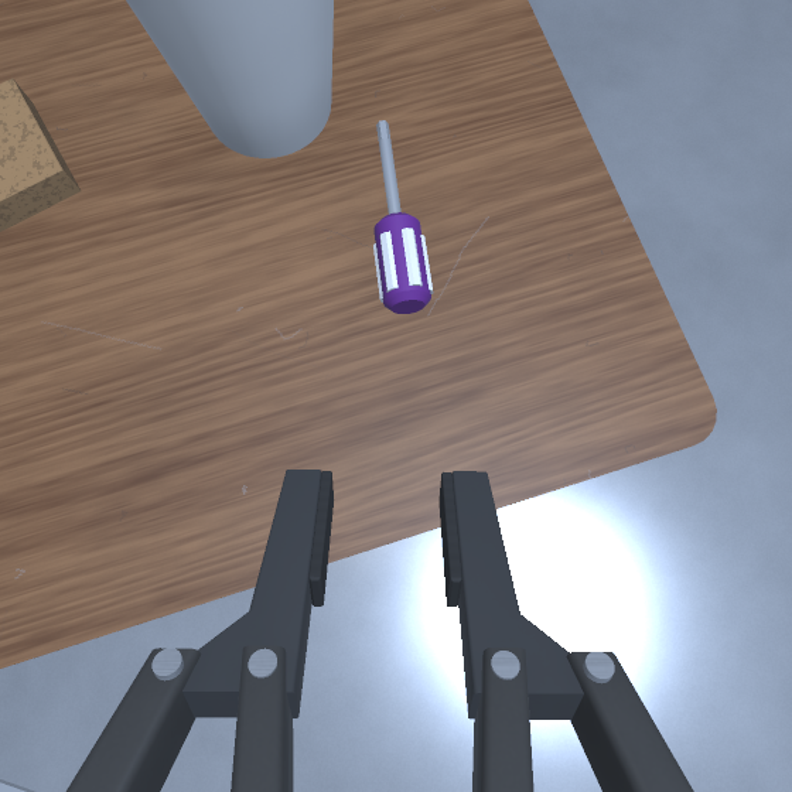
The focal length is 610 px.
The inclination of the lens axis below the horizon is 75°.
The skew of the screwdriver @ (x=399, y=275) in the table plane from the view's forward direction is 6°.
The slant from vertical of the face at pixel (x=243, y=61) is 7°.
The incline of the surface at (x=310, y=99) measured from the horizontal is 83°.
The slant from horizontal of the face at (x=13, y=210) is 90°.
